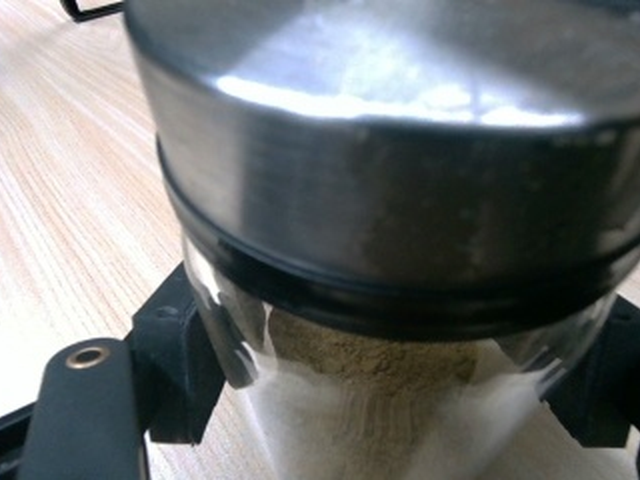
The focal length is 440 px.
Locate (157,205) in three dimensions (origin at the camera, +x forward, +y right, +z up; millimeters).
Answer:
(190, -70, 15)

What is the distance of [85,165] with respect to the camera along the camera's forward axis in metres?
0.210

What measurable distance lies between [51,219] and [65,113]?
89 mm

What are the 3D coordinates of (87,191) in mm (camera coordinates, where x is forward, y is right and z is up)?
(198, -105, 22)

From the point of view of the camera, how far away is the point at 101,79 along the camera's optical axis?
0.887ft

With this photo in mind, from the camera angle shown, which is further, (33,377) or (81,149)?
(81,149)

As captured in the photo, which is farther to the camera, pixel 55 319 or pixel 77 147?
pixel 77 147

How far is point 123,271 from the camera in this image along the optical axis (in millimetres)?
165

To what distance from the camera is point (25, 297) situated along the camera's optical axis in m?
0.158

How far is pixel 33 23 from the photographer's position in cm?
33.8

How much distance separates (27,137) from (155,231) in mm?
111

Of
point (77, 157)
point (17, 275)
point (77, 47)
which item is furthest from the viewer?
point (77, 47)

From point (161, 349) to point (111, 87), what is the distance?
0.242 m

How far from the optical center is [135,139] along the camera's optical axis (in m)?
0.224

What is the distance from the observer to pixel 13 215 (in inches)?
7.44

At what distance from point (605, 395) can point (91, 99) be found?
27.7 cm

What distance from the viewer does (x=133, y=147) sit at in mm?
220
